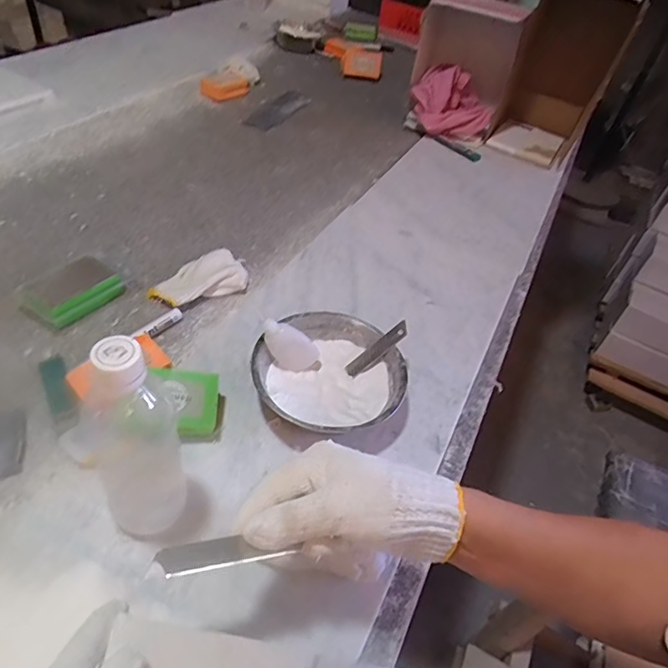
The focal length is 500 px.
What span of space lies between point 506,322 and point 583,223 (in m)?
2.024

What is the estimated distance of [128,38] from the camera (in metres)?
1.232

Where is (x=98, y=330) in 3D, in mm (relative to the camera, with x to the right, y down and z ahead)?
(-274, -4, 587)

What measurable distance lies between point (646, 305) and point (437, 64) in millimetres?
1026

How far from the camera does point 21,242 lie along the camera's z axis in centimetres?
69.2

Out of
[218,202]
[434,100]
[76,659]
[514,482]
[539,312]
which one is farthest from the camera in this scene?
[539,312]

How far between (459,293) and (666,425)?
50.73 inches

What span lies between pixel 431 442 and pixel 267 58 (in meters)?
1.193

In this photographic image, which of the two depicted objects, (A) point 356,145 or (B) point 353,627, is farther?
(A) point 356,145

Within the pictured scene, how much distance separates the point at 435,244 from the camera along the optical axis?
80.4 cm

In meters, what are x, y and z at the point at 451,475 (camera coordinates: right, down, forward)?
(0.123, 0.149, 0.528)

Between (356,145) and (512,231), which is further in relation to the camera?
(356,145)

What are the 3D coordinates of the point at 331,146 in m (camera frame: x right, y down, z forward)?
(-0.004, -0.376, 1.010)

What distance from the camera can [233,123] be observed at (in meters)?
1.033

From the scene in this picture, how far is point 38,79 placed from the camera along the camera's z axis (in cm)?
98.8

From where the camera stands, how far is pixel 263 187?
0.875 metres

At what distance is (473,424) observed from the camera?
578mm

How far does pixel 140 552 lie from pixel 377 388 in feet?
0.898

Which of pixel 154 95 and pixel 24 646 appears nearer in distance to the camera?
pixel 24 646

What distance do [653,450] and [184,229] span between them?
5.155 ft

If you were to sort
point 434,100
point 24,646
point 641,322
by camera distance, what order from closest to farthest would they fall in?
point 24,646, point 434,100, point 641,322

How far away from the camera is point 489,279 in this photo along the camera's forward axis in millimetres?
775

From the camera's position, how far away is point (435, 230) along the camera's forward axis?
84.9 cm
